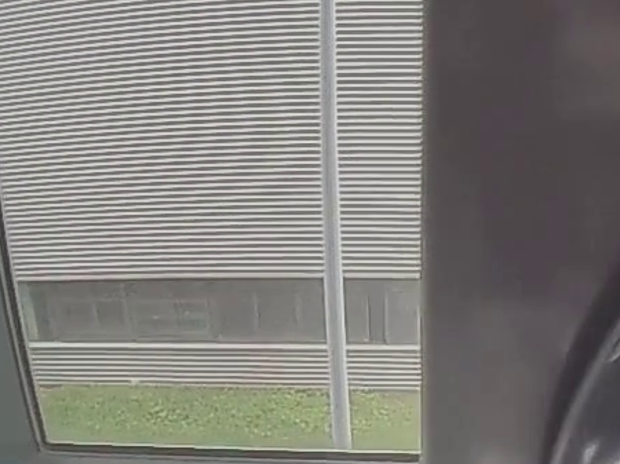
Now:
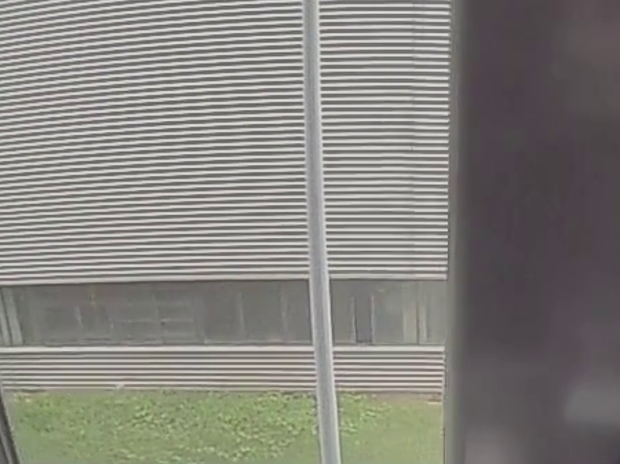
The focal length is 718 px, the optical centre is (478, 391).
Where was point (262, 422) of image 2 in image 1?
[275, 397]
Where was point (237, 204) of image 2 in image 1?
[255, 193]
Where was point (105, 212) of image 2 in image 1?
[131, 199]
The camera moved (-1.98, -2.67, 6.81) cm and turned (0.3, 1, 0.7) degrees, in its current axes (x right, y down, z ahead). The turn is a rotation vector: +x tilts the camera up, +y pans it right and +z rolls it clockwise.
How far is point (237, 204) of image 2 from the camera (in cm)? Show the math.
In image 1: (255, 193)
Lens distortion: too large to triangulate
Depth ≈ 95.4 cm
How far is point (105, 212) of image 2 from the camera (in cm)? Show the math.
In image 1: (131, 199)
Lens distortion: too large to triangulate
Depth ≈ 94.8 cm
